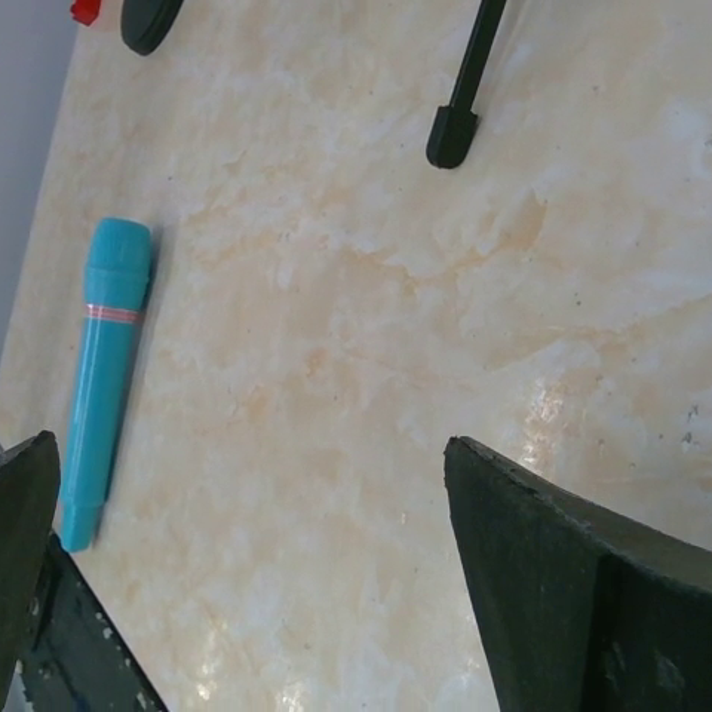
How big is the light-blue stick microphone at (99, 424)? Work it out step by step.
Physical size ≈ 23.3 cm
Opposite edges: (85, 548), (123, 220)
Apparent size = √((123 − 85)² + (548 − 220)²) = 330 px
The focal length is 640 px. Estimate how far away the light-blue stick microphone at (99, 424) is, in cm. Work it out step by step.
Distance = focal length × physical size / apparent size = 640 × 23.3 / 330 = 45.2 cm
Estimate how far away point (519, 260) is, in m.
0.219
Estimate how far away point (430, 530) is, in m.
0.230
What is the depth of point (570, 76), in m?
0.214
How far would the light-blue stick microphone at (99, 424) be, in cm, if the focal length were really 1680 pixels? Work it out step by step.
Distance = focal length × physical size / apparent size = 1680 × 23.3 / 330 = 118.6 cm
